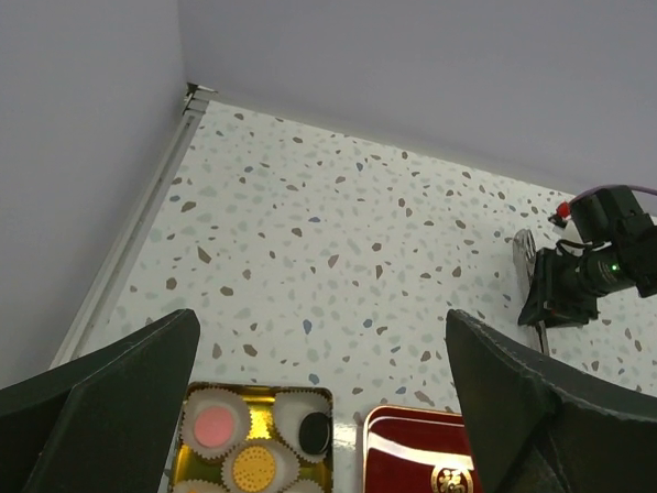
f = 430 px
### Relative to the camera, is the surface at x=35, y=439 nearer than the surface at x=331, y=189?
yes

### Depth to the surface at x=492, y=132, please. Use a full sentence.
The surface at x=492, y=132 lies at roughly 81 centimetres from the camera.

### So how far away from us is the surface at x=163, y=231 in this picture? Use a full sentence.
The z-distance from the camera to the surface at x=163, y=231 is 64 centimetres.

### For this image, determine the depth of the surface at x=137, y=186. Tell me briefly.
The depth of the surface at x=137, y=186 is 69 centimetres.

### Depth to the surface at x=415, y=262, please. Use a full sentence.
The distance from the camera to the surface at x=415, y=262 comes out to 70 centimetres.

